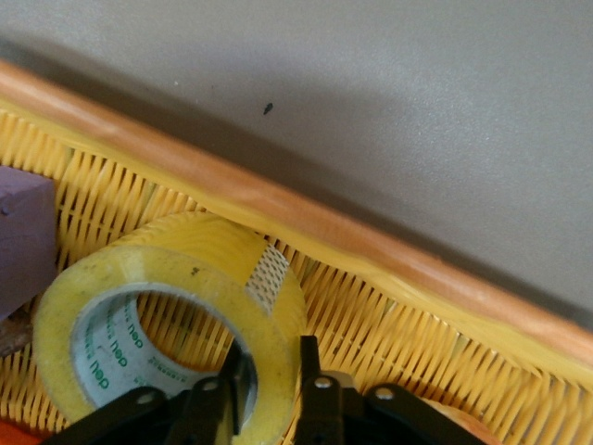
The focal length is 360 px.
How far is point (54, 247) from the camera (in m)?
0.19
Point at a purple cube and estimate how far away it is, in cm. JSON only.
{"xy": [28, 194], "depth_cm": 15.9}
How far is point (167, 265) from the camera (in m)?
0.12
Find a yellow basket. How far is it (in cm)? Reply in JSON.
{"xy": [400, 317], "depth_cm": 17.4}
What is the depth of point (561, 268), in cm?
17.0
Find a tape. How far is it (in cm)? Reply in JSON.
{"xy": [95, 352], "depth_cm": 15.3}
